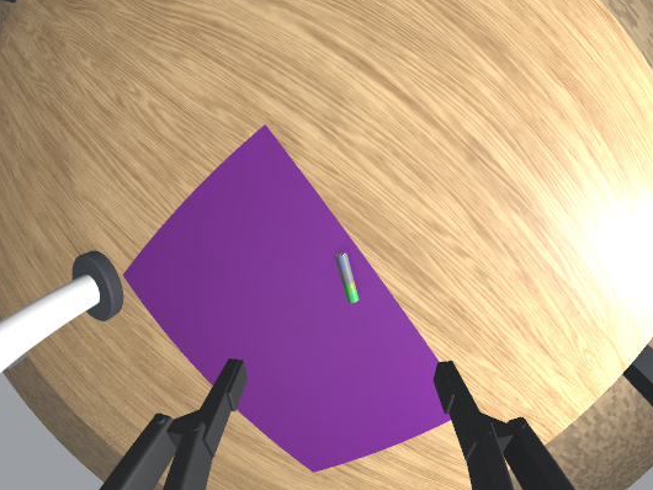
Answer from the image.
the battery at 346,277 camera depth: 24.7 cm.
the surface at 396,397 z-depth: 28.4 cm.
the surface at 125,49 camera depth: 23.2 cm.
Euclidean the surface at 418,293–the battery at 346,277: 6.8 cm.
